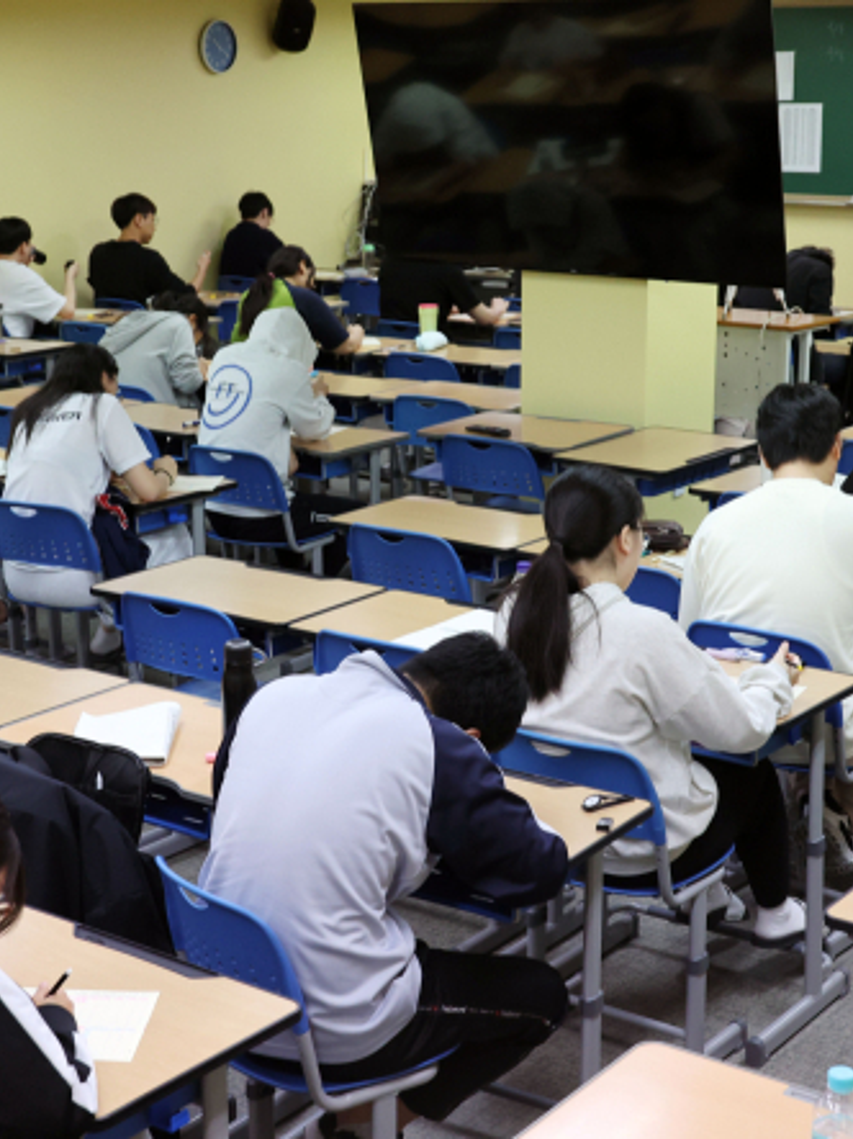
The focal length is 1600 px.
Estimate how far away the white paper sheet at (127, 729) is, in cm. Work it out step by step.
Opposite edges: (79, 716), (171, 747)
Physical size ≈ 20.1 cm
Apparent size = sqrt((171 - 79)^2 + (747 - 716)^2) = 97 px
Depth = focal length * physical size / apparent size = 1600 * 20.1 / 97 = 331.5 cm
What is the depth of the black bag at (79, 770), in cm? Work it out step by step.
Opposite edges: (13, 749), (140, 837)
Physical size ≈ 28.1 cm
Apparent size = sqrt((140 - 13)^2 + (837 - 749)^2) = 155 px
Depth = focal length * physical size / apparent size = 1600 * 28.1 / 155 = 290.1 cm
